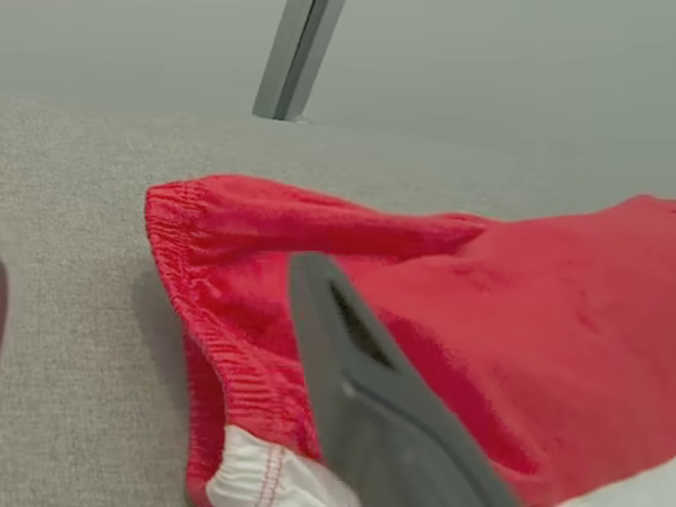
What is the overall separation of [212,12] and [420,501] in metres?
0.682

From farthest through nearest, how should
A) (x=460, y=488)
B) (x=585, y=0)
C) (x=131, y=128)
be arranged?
1. (x=585, y=0)
2. (x=131, y=128)
3. (x=460, y=488)

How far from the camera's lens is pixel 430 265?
0.264 metres

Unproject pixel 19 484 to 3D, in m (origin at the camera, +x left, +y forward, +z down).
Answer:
(0.088, 0.186, 0.066)

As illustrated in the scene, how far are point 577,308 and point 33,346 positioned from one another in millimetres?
193

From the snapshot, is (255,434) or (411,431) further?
(255,434)

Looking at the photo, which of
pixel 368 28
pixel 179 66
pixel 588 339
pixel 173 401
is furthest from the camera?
pixel 368 28

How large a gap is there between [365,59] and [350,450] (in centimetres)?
75.7

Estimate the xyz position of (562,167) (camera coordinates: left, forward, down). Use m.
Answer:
(-0.162, 0.574, -0.064)

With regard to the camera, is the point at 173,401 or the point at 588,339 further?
the point at 588,339

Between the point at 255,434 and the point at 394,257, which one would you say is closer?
the point at 255,434

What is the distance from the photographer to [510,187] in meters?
0.487

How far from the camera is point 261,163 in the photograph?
1.303 ft

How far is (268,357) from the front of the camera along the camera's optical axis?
0.691ft

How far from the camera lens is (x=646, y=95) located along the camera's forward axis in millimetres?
974

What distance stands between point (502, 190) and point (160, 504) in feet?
1.089

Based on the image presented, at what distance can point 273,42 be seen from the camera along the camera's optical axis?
2.415 feet

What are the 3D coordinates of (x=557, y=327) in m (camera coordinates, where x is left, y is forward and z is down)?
(-0.073, 0.269, 0.025)

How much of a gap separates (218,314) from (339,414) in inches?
5.90

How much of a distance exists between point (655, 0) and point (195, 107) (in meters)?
0.539

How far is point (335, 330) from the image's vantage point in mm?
89

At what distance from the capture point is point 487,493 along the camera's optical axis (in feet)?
0.235

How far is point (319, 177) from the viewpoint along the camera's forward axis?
15.75 inches
